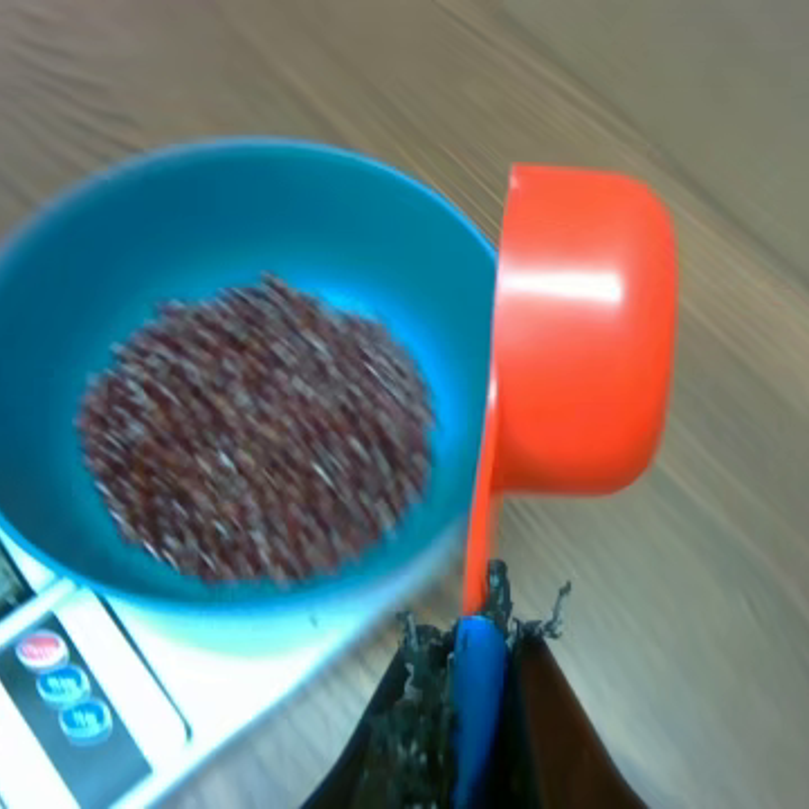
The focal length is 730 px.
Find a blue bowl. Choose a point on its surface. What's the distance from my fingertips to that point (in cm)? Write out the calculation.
Where the fingertips would meet: pixel (495, 669), depth ≈ 9.5 cm
Blue bowl: pixel (221, 212), depth ≈ 27.0 cm
Forward = object depth - fingertip depth = 27.0 - 9.5 = 17.5 cm
Right of the fingertips ≈ -10.2 cm
Down from the fingertips ≈ -10.5 cm
Distance = √(forward² + right² + down²) = √(17.5² + (-10.2)² + (-10.5)²) = 22.8 cm
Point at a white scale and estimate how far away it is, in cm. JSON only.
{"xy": [82, 693], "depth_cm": 24.0}
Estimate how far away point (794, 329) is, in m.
0.399
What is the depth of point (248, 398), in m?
0.269
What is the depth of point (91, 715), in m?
0.237
